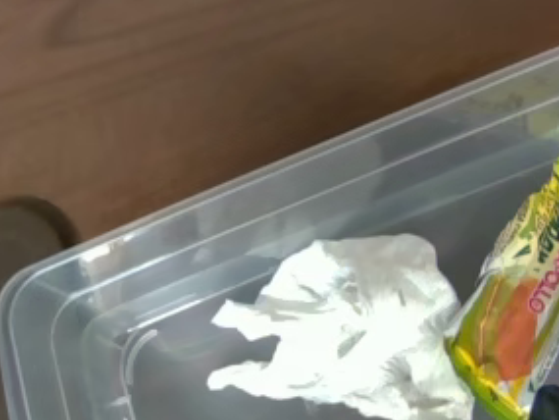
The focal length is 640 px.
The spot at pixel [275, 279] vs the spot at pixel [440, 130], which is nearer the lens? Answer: spot at pixel [440, 130]
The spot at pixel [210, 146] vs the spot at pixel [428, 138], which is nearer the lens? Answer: spot at pixel [428, 138]
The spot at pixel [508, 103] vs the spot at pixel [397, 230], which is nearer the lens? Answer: spot at pixel [508, 103]
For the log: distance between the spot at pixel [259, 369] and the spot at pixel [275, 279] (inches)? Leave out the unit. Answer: 1.8
